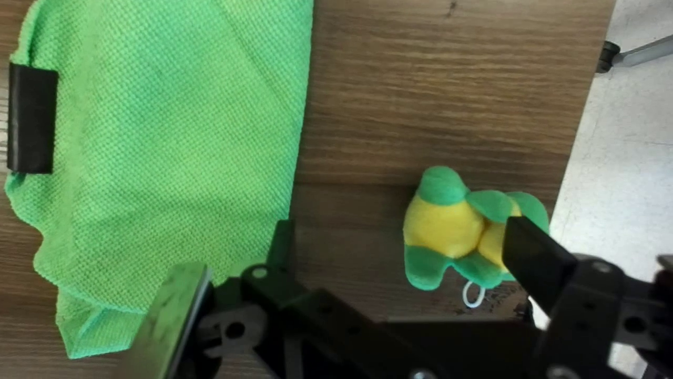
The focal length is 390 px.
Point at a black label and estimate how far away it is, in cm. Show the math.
Pixel: (31, 118)
Endpoints: (28, 173), (34, 68)
Size in pixels = sqrt((34 - 28)^2 + (173 - 68)^2) = 105 px
Real size ≈ 4.9 cm
Depth = focal length * real size / size in pixels = 390 * 4.9 / 105 = 18.2 cm
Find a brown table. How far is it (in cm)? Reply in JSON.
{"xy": [436, 105], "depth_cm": 18.0}
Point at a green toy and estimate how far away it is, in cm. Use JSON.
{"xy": [463, 231], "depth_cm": 16.2}
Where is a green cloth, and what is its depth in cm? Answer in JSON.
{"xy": [173, 147], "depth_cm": 17.1}
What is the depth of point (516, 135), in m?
0.184
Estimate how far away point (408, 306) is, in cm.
21.3
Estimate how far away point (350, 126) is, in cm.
18.3
